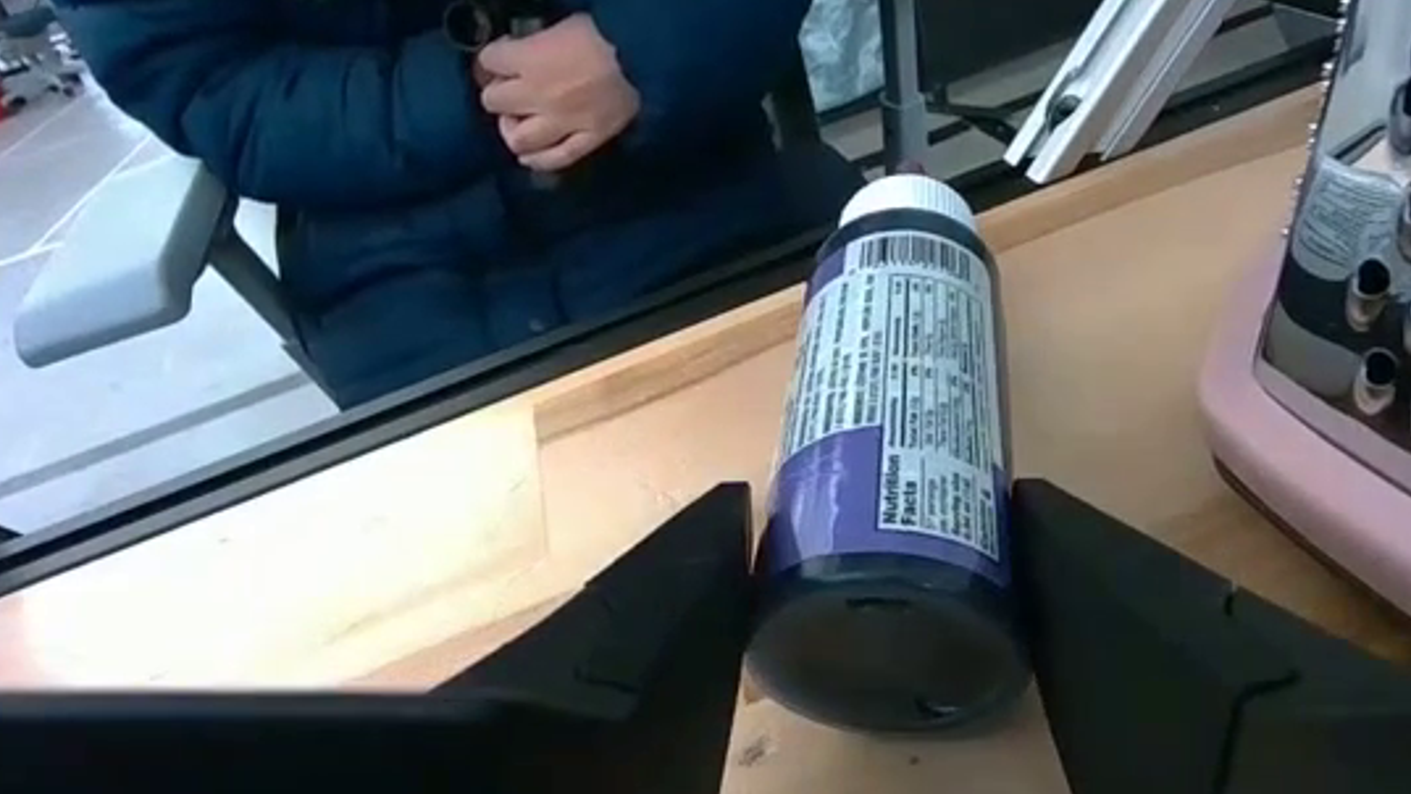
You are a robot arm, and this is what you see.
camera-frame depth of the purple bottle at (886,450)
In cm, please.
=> About 10.0 centimeters
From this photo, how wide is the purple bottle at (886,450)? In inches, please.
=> About 1.2 inches
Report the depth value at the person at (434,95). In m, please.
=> About 0.557 meters
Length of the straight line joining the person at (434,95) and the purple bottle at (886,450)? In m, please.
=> About 0.556 meters
